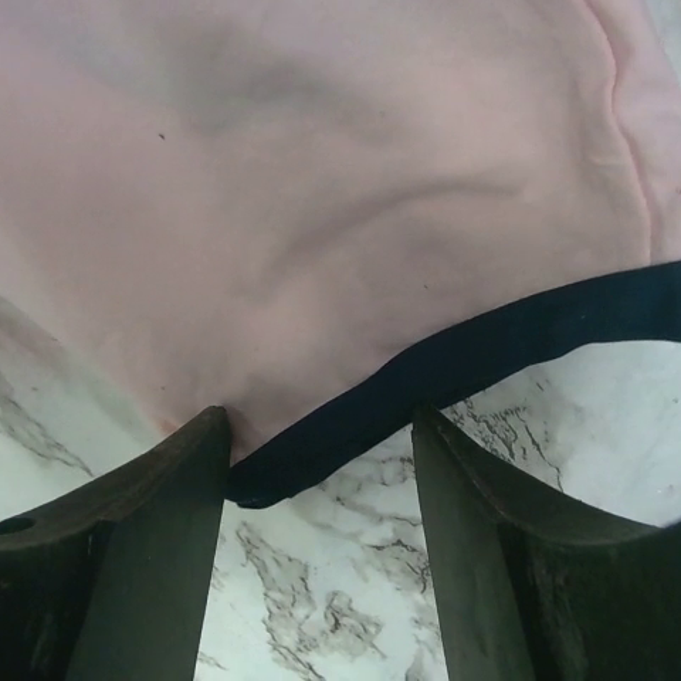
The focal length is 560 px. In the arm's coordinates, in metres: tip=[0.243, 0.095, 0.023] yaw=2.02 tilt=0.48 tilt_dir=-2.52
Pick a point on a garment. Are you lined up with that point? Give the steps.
Garment: pixel (317, 219)
Where the gripper would land: (322, 399)
Error right in the image ≈ 0.000 m
Error up in the image ≈ 0.051 m
Image right, in the arm's axes = (cos(yaw), sin(yaw)) = (cos(2.02), sin(2.02)) = (-0.434, 0.901)
Image up, in the arm's axes = (-sin(yaw), cos(yaw)) = (-0.901, -0.434)
Move = error right × image right + error up × image up = 0.000 × (-0.434, 0.901) + 0.051 × (-0.901, -0.434) = (-0.046, -0.022) m
Target = tip + move = (0.243, 0.095) + (-0.046, -0.022) = (0.197, 0.073) m
Length of the move = √((-0.046)² + (-0.022)²) = 0.051 m
Lined up (within 0.02 m)? 0.051 ≥ 0.02, so no
